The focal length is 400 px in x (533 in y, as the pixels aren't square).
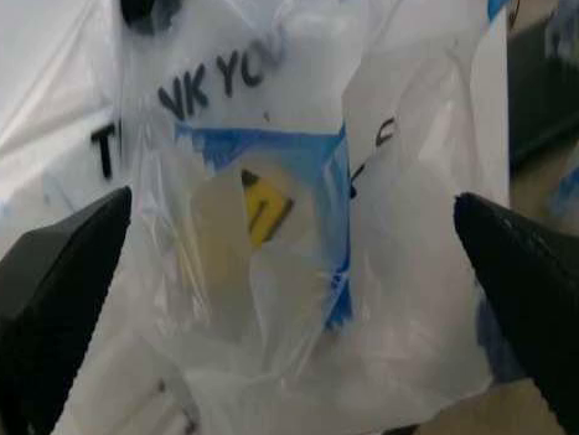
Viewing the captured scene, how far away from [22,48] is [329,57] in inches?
9.63

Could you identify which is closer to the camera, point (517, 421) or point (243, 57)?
point (243, 57)

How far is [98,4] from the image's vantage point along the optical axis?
0.800 ft

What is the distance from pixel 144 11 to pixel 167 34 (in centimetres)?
2.2

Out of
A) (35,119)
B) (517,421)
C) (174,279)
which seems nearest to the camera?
(35,119)

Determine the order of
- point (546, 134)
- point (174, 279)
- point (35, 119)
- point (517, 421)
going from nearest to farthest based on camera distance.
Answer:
1. point (35, 119)
2. point (174, 279)
3. point (517, 421)
4. point (546, 134)

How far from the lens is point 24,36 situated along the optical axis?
22.7 centimetres

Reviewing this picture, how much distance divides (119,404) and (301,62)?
0.810 feet

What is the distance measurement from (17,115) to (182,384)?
0.188 metres

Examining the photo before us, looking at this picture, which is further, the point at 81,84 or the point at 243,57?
the point at 243,57

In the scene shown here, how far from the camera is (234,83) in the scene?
30.8 cm

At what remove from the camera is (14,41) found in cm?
22.4

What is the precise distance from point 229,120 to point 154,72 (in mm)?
66

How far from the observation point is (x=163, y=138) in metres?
0.279

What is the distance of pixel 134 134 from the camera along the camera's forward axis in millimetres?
260

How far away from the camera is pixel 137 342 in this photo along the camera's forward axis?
282 millimetres

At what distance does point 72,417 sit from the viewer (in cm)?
28.0

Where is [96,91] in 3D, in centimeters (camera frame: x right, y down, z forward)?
(-12.2, -6.0, 24.1)

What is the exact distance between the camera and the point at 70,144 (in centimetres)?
23.5

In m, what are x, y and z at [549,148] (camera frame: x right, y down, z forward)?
(0.600, -0.121, 0.963)

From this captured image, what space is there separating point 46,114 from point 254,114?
15.0cm

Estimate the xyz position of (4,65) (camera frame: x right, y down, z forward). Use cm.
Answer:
(-17.0, -6.8, 22.3)

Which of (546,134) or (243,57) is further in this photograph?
(546,134)
